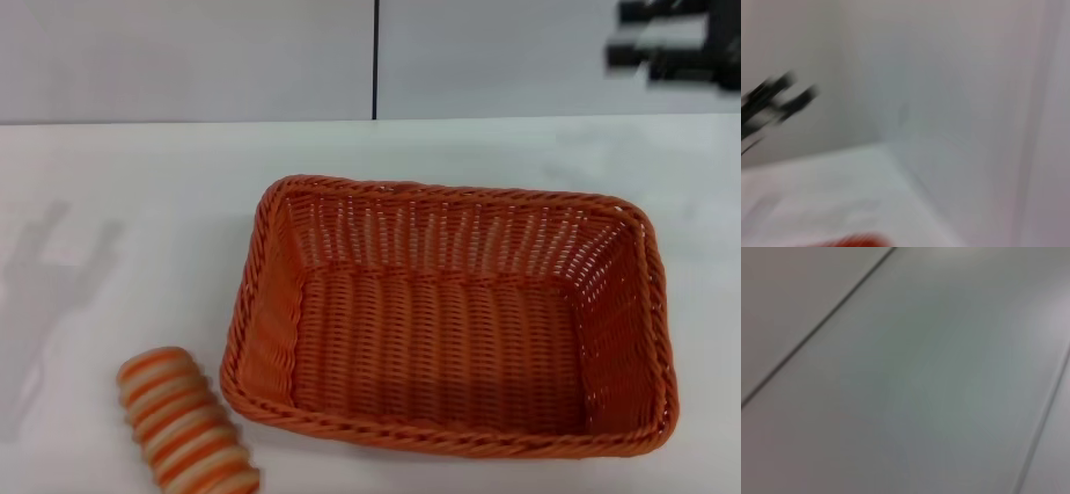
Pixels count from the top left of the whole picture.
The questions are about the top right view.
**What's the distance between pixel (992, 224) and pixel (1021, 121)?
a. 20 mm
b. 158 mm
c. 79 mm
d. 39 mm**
b

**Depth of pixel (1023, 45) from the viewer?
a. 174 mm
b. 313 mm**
b

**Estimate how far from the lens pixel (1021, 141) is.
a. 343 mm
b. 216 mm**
a

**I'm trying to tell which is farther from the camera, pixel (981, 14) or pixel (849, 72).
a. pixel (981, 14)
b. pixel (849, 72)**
b

